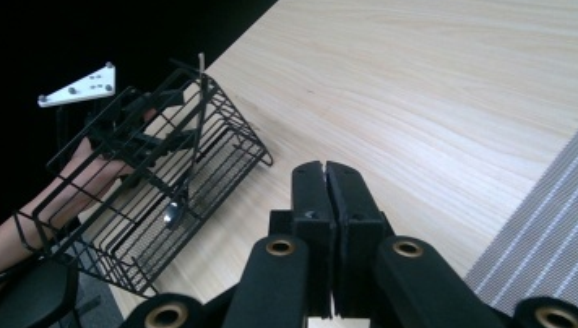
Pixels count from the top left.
What's the depth to point column 320, row 229, in mm?
77
When you look at this photo, can you tell me which of the two, point column 530, row 146 or point column 431, row 5, is positioned farther away from the camera that took it?
point column 431, row 5
Range to point column 171, row 280, in mm?
384
Estimate the camera's range to point column 325, row 109. Report lengths in mm.
433
Does the gap between the lens and point column 106, row 85 exceed 1000 mm?
No.
How far is point column 176, row 265 from where the picture was taken, in mm?
393
